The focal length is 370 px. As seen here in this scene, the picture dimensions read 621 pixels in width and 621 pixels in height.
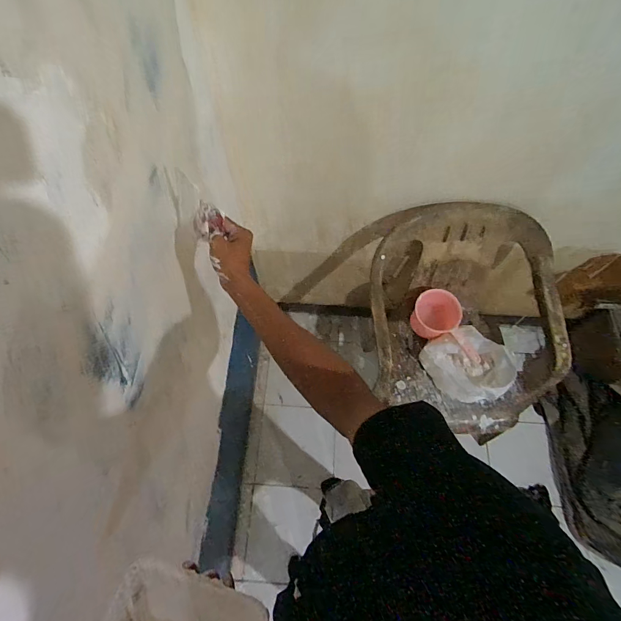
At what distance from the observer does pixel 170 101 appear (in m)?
0.622

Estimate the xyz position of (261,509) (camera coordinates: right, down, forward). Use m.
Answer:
(-0.188, 0.768, 1.418)

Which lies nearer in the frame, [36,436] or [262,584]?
[36,436]

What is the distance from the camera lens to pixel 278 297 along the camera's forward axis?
1.617 m

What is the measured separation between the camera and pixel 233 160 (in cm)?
95.8

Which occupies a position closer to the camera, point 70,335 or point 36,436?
point 36,436

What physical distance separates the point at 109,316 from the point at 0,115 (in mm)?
241

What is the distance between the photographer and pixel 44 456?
37.1 centimetres

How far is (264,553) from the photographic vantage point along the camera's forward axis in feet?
4.419

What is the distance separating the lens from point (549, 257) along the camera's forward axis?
105.9 cm

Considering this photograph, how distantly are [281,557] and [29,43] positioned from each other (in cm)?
153.9

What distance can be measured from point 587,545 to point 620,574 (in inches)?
6.54

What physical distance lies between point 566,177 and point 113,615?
125.3 centimetres

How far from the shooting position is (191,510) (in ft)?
2.685

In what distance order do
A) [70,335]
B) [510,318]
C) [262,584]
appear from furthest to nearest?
[510,318] > [262,584] > [70,335]

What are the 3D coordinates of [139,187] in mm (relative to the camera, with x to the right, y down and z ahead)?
(-247, -178, 530)

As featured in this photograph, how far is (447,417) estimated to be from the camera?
1.151 m

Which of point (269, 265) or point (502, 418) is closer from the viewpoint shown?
point (502, 418)

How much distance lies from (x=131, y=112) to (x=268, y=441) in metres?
1.294

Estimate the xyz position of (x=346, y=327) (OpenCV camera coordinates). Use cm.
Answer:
(16.4, 7.7, 168.6)

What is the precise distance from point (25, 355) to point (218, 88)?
0.697 meters

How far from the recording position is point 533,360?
1626mm

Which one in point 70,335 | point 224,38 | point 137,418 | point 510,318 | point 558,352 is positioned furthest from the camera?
point 510,318
